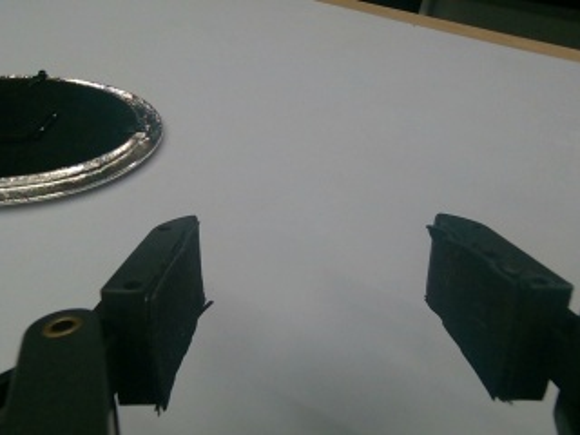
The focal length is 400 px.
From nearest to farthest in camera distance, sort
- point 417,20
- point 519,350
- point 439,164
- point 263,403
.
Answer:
point 519,350
point 263,403
point 439,164
point 417,20

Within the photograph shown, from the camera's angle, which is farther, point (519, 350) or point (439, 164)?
point (439, 164)

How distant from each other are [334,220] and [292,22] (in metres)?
0.269

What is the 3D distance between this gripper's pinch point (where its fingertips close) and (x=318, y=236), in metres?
0.081

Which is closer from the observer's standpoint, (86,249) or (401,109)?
(86,249)

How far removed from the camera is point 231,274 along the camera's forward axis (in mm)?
173

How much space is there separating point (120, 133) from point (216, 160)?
59 millimetres

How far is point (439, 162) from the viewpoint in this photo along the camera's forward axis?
0.245 m

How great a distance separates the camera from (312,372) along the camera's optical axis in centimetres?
14.6

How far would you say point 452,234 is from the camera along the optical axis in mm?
86

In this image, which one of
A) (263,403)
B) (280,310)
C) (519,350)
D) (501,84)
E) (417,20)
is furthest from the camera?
(417,20)

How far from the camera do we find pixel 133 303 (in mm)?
64

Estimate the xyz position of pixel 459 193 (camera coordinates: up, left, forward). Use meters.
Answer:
(0.014, -0.096, 0.226)

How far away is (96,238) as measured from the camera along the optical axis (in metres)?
0.181

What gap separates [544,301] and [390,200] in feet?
0.504

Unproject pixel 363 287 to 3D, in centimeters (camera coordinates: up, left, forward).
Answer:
(-3.1, -3.2, 17.5)

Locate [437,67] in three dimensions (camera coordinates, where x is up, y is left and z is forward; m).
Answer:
(0.129, -0.127, 0.341)

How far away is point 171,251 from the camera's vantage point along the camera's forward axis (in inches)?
3.04

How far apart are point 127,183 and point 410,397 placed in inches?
6.61

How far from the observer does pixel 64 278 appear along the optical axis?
0.164 metres

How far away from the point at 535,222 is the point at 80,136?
0.256 metres

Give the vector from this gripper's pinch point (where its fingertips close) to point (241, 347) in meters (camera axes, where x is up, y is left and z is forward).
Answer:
(-0.043, 0.025, 0.038)

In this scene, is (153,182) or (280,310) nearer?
(280,310)

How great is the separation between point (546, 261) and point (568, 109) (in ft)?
0.592

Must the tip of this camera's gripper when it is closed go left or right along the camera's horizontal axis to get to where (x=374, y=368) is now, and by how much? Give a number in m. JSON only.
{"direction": "right", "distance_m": 0.025}

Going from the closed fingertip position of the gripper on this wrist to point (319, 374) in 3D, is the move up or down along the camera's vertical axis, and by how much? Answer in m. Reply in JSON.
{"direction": "down", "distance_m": 0.051}

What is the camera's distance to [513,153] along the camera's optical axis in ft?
0.851
